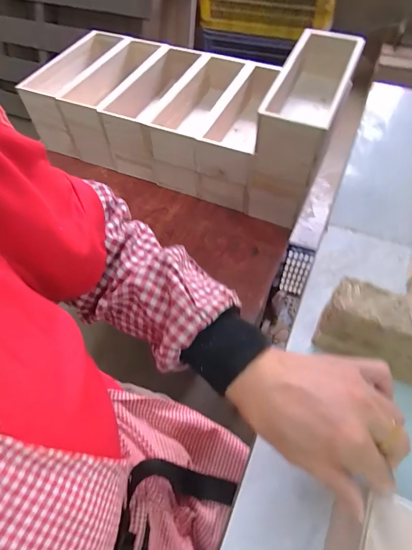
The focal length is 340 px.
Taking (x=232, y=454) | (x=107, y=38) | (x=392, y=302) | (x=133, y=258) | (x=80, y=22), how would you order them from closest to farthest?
(x=133, y=258) < (x=392, y=302) < (x=232, y=454) < (x=107, y=38) < (x=80, y=22)

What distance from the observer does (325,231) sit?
506 millimetres

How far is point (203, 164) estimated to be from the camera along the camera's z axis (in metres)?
0.768

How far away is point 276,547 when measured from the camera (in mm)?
309

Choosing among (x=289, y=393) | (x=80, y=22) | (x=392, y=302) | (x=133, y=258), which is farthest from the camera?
(x=80, y=22)

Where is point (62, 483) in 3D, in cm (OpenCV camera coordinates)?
(-6.3, 9.2, 14.9)

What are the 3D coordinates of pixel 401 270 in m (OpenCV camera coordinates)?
(0.257, -0.006, 0.446)

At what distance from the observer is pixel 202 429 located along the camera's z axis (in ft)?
1.364

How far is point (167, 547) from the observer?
332 millimetres

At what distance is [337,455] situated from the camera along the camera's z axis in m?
0.221

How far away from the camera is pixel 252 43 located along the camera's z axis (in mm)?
1713

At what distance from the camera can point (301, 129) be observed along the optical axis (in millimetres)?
597

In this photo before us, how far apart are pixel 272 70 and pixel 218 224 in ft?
1.388

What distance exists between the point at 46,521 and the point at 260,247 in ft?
2.229

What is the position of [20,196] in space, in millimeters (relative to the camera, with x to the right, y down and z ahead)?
(-104, -44, 190)

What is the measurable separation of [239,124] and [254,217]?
0.863 ft

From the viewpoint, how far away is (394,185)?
0.542m

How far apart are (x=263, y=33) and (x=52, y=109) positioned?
4.263ft

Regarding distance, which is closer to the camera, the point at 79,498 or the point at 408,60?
the point at 79,498

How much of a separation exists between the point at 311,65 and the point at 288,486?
2.758ft

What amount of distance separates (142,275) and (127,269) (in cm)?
1.6

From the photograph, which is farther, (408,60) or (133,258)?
(408,60)
